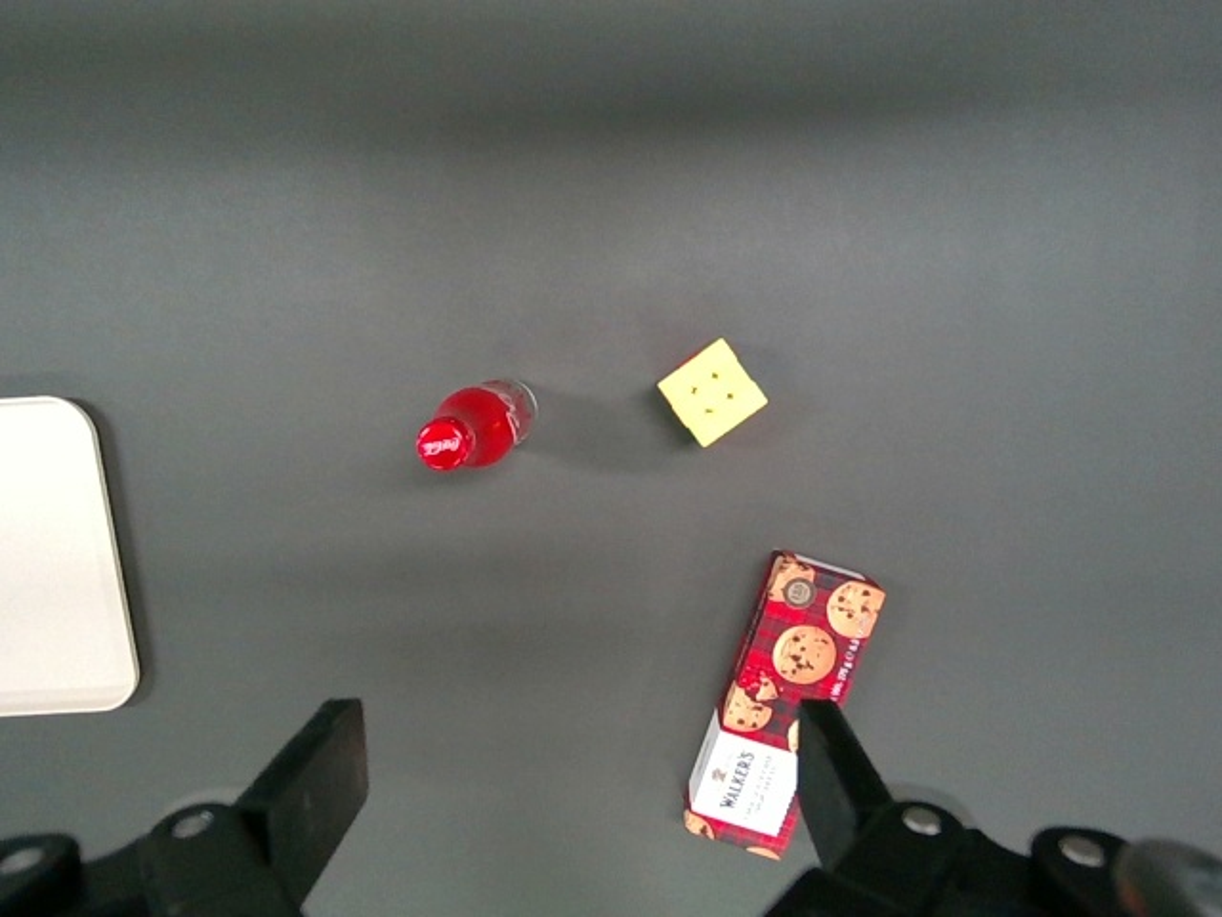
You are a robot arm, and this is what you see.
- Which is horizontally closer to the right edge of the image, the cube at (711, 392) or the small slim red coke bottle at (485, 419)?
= the cube
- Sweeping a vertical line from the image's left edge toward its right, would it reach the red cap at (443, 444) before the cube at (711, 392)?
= yes
